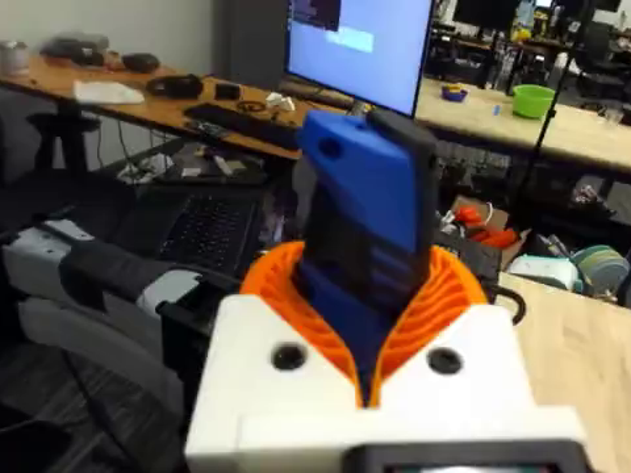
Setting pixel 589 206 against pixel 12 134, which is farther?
pixel 589 206

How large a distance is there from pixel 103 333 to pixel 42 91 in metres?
1.59

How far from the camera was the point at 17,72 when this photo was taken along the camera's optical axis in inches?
72.27

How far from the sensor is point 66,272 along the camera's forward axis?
440mm

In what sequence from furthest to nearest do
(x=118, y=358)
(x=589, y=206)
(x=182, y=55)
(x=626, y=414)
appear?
(x=182, y=55) → (x=589, y=206) → (x=626, y=414) → (x=118, y=358)

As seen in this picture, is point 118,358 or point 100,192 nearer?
point 118,358

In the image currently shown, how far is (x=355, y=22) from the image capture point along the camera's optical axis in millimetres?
1527

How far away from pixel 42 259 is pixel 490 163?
3.47 m

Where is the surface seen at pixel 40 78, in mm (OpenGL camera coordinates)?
(-1009, 585, -1836)

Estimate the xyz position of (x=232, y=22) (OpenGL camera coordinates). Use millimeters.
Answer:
(-605, 1564, -3543)

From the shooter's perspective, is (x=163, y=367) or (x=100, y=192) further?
(x=100, y=192)

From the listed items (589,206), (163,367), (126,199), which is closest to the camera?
(163,367)

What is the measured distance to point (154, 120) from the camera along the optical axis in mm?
1644

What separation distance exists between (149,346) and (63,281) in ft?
0.33

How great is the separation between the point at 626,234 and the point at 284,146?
5.254 feet

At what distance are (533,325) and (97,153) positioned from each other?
2.76 metres

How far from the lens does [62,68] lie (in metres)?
1.97

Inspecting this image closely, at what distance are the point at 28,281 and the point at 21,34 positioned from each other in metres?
2.16

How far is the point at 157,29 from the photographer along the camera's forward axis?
2.97 meters

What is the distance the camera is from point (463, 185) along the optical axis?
9.583ft

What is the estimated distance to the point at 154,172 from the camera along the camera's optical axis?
10.049 feet

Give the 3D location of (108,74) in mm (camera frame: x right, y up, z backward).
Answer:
(-842, 665, -2020)

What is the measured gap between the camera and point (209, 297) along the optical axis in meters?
0.42
